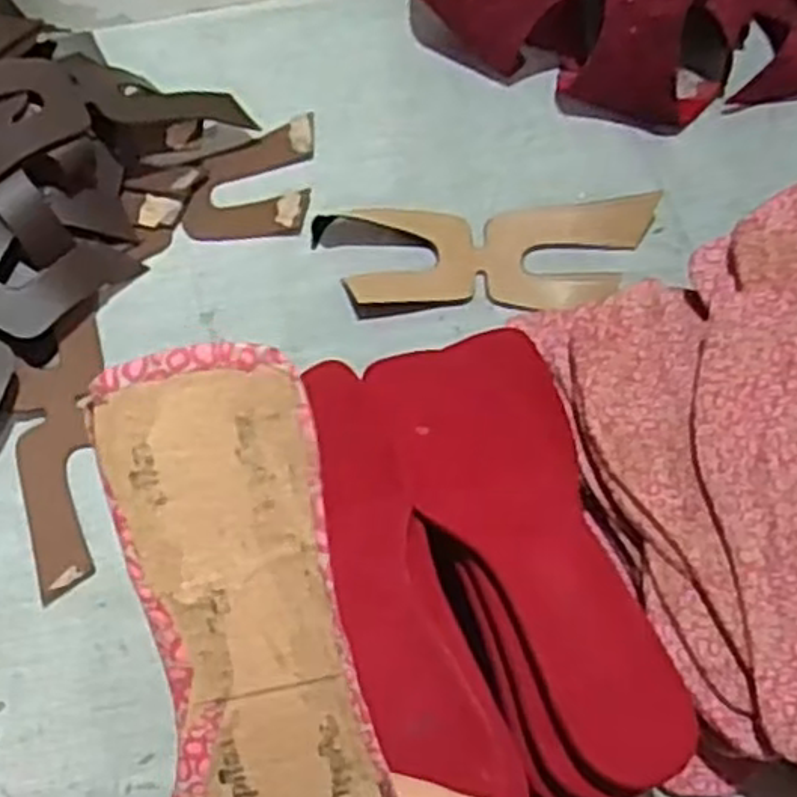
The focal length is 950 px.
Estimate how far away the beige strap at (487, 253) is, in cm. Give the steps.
Edge pixels: (310, 240), (654, 222)
Real size ~ 21.9 cm
Size in pixels = sqrt((654 - 310)**2 + (240 - 222)**2) = 344 px
Distance = focal length * real size / size in pixels = 950 * 21.9 / 344 = 60.5 cm
